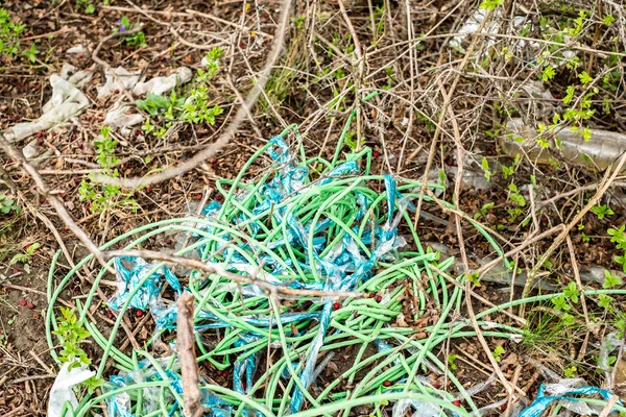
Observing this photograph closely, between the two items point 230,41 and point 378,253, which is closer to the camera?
point 378,253

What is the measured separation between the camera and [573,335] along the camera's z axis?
246cm

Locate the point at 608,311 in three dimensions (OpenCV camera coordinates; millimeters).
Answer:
(1105, 384, 2529)

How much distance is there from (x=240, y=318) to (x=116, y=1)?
7.53ft

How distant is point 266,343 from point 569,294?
1.09m

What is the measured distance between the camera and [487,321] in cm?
249

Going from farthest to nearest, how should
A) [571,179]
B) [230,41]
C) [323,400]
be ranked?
[230,41]
[571,179]
[323,400]

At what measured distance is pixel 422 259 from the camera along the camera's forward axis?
257 centimetres

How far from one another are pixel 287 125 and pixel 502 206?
1.02 m

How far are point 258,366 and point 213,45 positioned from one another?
1.81 m

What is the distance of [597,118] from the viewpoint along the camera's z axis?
3.10 meters

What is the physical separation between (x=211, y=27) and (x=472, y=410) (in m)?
2.41

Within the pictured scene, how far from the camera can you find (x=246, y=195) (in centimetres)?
282

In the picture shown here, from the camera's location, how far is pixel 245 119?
319 cm

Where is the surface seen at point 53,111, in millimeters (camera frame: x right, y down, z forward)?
(-1272, -479, 3322)

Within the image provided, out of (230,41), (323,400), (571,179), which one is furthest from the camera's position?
(230,41)

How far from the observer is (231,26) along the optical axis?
3.60m

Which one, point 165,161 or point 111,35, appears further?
point 111,35

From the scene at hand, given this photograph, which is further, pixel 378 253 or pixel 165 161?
pixel 165 161

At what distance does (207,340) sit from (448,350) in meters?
0.88

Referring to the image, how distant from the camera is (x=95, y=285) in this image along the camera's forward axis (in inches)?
102

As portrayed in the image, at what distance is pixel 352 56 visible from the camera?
3156mm

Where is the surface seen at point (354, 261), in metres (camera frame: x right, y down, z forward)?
(0.16, 0.20, 2.61)
